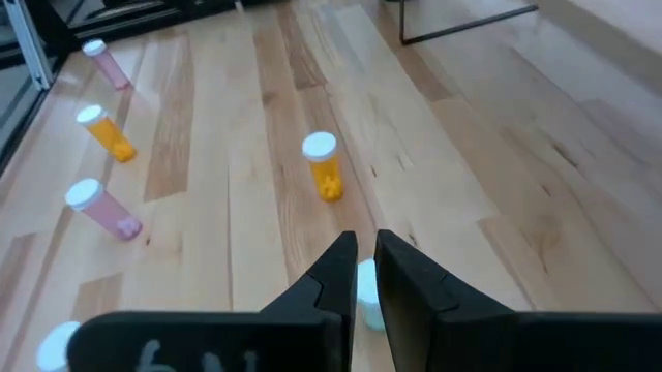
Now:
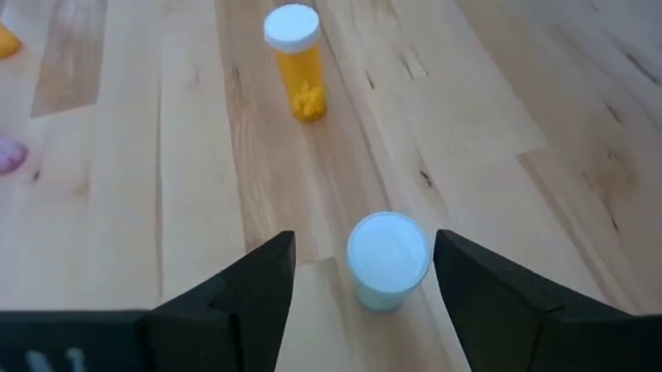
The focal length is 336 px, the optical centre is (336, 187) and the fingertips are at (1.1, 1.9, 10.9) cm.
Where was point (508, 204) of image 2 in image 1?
[469, 255]
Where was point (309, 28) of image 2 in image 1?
[330, 147]
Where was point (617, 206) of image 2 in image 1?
[547, 255]
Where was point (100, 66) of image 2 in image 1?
[188, 166]
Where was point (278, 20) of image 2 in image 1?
[310, 143]
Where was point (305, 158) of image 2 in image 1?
[329, 227]
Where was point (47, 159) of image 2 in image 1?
[154, 230]
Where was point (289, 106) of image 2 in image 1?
[317, 192]
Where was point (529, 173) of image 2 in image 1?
[484, 233]
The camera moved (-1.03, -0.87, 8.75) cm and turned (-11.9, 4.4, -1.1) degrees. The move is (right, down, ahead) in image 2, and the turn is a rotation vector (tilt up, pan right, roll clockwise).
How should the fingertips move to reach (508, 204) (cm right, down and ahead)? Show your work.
Same point in image 1: (469, 255)
Lens distortion: small
Corrected for the turn = (469, 255) rotated by (11.9, -4.4, 1.1) degrees = (437, 186)
Shift in x = 437 - 508 = -71 px
Pixels from centre = 437 - 336 = 101 px
Depth = (focal length * move right - pixels from centre * move ahead) / shift = (336 * (-1.03) - 101 * 8.75) / (-71) = (-346.08 - 883.75) / (-71) = -1229.83 / (-71) = 17.3 cm
Right of the camera = (x - centre x) * depth / focal length = (508 - 336) * 17.3 / 336 = 8.9 cm
Down from the camera = (y - centre y) * depth / focal length = (204 - 187) * 17.3 / 336 = 0.9 cm
Offset = (right, down, depth) - fingertips = (8.9, 0.9, 17.3) - (1.1, 1.9, 10.9) = (7.8, -1.0, 6.4) cm
Would the fingertips close on that exact spot? no
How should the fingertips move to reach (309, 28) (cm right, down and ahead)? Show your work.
Same point in image 1: (330, 147)
Lens distortion: small
Corrected for the turn = (330, 147) rotated by (11.9, -4.4, 1.1) degrees = (305, 73)
Shift in y = 73 - 28 = 45 px
Pixels from centre = 73 - 187 = -114 px
Depth = (focal length * move down - pixels from centre * move ahead) / shift = (336 * (-0.87) - (-114) * 8.75) / 45 = (-292.32 - (-997.5)) / 45 = 705.18 / 45 = 15.7 cm
Right of the camera = (x - centre x) * depth / focal length = (309 - 336) * 15.7 / 336 = -1.3 cm
Down from the camera = (y - centre y) * depth / focal length = (28 - 187) * 15.7 / 336 = -7.4 cm
Offset = (right, down, depth) - fingertips = (-1.3, -7.4, 15.7) - (1.1, 1.9, 10.9) = (-2.4, -9.3, 4.8) cm
Would the fingertips close on that exact spot? no
